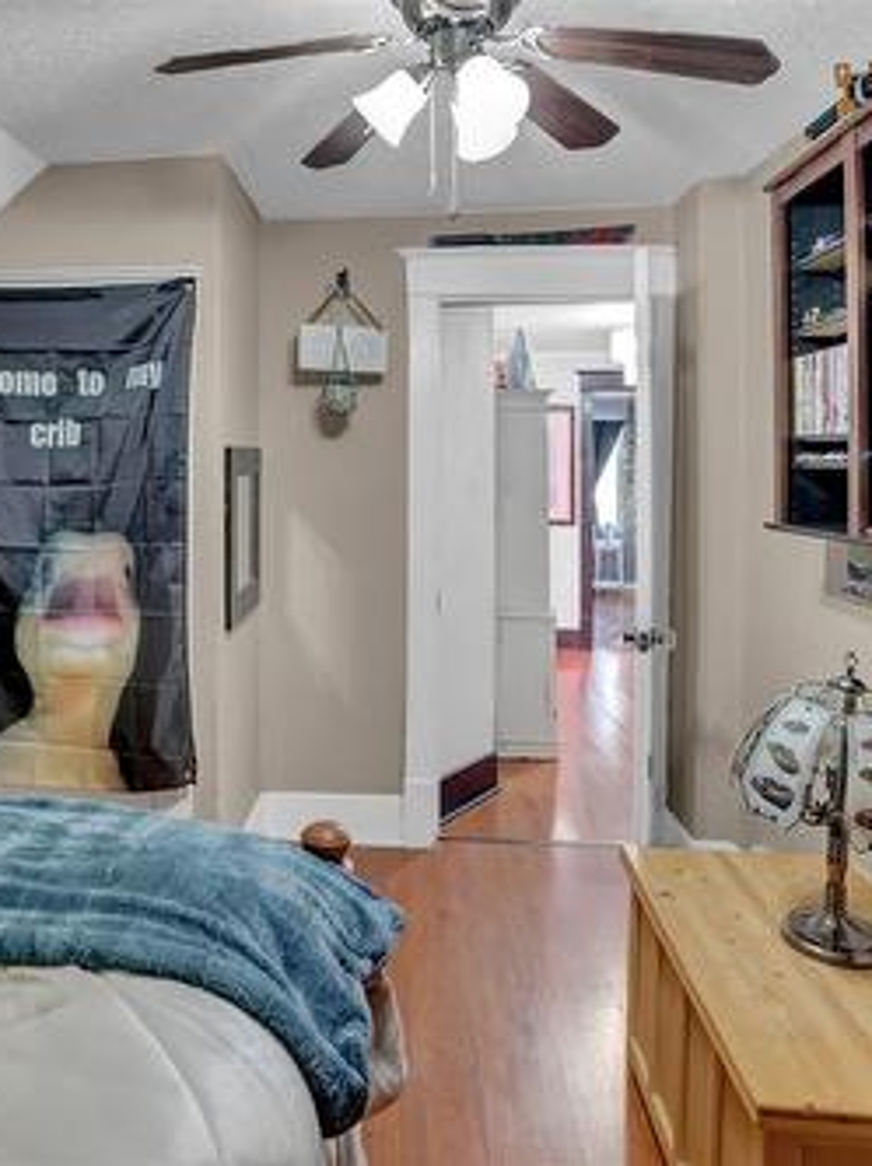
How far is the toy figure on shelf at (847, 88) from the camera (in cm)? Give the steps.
Edges: (843, 60), (848, 115)
Real size ≈ 12.2 cm
Size in pixels = √((848 - 843)² + (115 - 60)²) = 55 px
Focal length ≈ 1020 px
Depth = focal length × real size / size in pixels = 1020 × 12.2 / 55 = 226.3 cm
